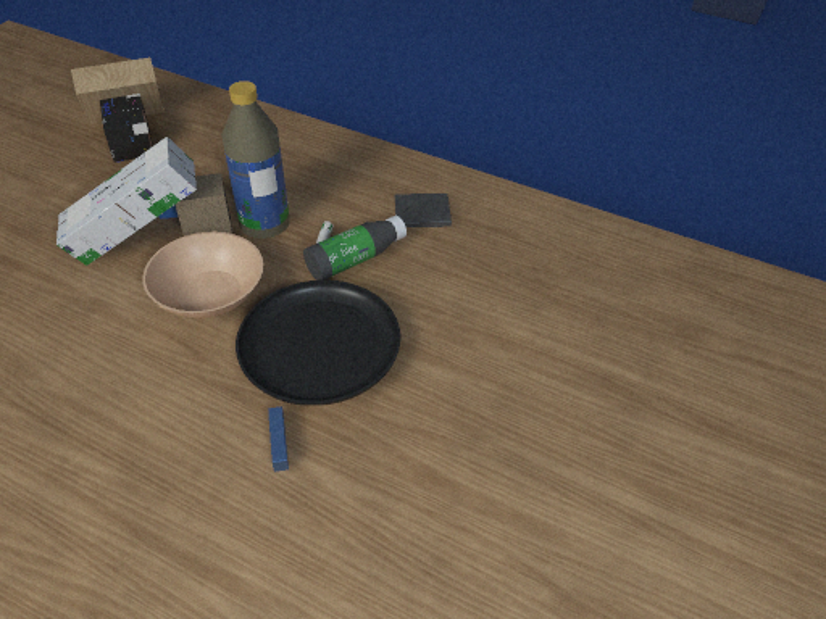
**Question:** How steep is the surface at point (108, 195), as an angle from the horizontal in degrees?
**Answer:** 31

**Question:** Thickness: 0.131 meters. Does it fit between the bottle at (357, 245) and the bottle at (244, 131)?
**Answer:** No.

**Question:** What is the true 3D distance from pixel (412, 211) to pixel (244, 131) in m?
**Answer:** 0.250

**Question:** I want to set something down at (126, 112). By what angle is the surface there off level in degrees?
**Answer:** 0

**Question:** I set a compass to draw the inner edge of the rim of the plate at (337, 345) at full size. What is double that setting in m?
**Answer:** 0.174

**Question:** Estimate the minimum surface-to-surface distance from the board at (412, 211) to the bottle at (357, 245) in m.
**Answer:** 0.014

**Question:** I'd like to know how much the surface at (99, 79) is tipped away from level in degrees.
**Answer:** 26

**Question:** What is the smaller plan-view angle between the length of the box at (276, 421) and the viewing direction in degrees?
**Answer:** 12

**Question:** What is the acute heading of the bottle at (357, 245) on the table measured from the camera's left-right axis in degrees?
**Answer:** 35

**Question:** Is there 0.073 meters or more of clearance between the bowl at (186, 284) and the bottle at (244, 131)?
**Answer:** No.

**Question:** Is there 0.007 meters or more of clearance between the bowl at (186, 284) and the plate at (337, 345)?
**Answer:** Yes.

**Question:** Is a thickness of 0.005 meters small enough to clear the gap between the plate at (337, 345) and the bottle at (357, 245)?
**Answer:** Yes.

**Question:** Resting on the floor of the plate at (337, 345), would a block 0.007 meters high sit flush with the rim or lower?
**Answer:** Yes.

